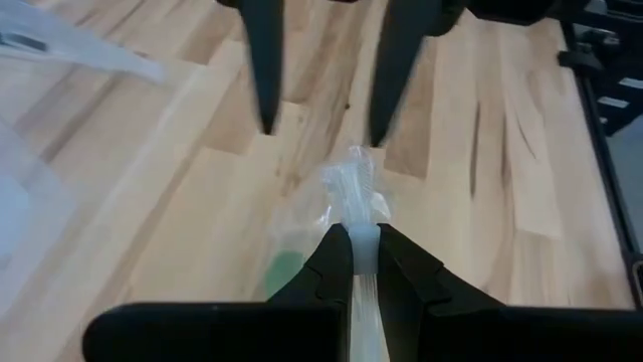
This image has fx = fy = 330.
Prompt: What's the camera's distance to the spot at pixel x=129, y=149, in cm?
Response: around 30.3 cm

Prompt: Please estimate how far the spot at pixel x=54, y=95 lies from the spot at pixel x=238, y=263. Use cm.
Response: around 26.8 cm

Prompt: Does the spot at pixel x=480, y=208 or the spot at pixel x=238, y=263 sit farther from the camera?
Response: the spot at pixel x=480, y=208

